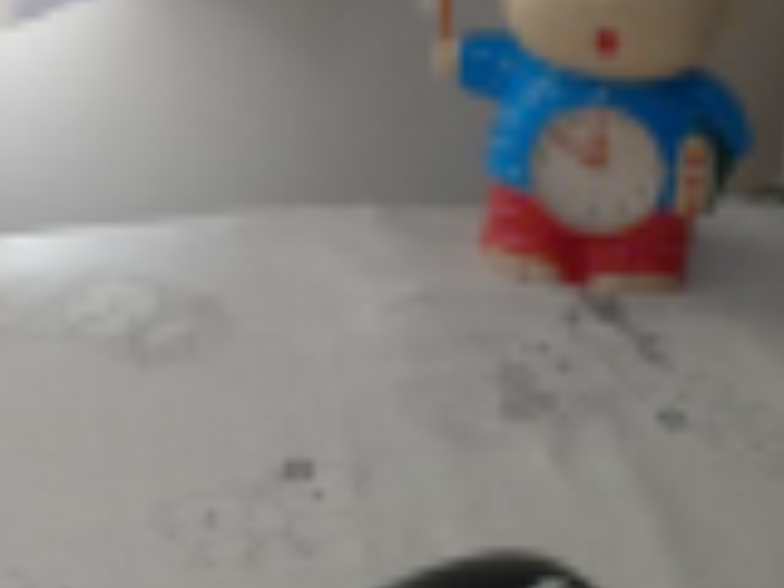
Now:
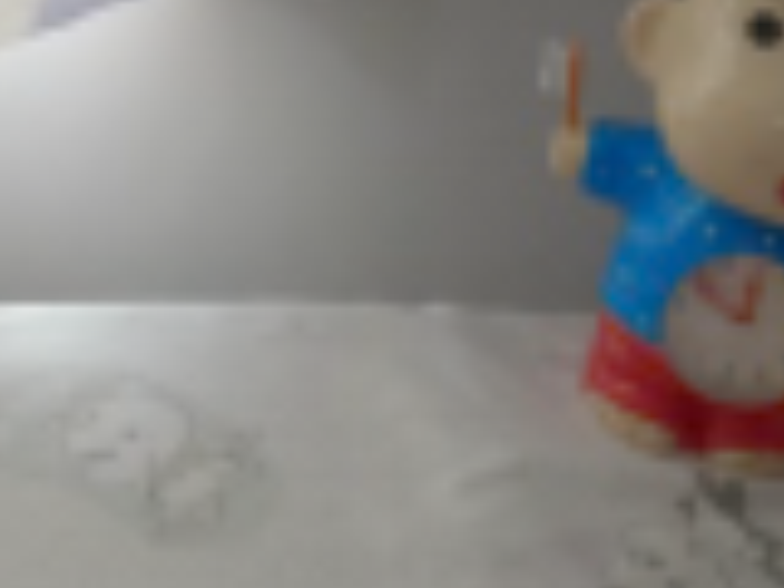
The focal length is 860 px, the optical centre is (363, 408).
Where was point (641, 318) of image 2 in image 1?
[513, 170]
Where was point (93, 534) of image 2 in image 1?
[89, 365]
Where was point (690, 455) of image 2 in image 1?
[573, 284]
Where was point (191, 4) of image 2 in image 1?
[138, 2]
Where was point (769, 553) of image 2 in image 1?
[645, 343]
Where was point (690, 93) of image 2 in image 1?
out of view
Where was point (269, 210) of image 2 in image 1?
[216, 178]
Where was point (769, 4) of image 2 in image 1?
out of view
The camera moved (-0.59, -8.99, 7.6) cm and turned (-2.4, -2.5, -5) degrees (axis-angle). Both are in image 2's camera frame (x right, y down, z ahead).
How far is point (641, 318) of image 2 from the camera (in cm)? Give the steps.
In image 1: (513, 170)
Lens distortion: too large to triangulate
Estimated depth ≈ 32.2 cm
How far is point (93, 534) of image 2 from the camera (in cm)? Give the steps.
In image 1: (89, 365)
Lens distortion: too large to triangulate
Estimated depth ≈ 29.6 cm
